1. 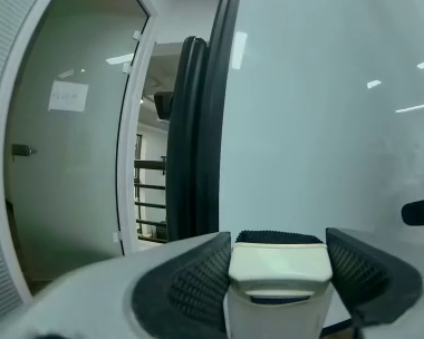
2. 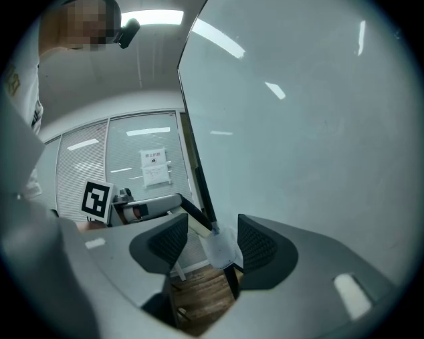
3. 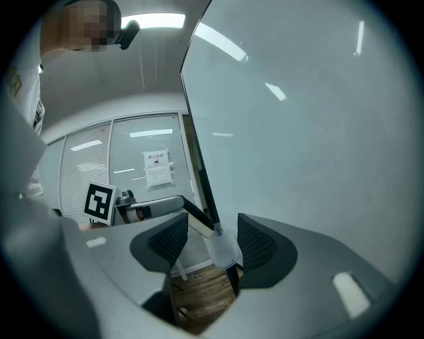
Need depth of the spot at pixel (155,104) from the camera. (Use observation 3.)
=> 136 cm.
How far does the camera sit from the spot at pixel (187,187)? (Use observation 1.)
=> 13 cm, roughly.
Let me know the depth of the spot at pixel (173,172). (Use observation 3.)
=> 123 cm, roughly.
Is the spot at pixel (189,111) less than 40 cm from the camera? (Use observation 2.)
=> Yep
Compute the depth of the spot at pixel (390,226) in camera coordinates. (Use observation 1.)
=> 12 cm.
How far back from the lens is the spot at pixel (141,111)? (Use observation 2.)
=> Roughly 120 cm.
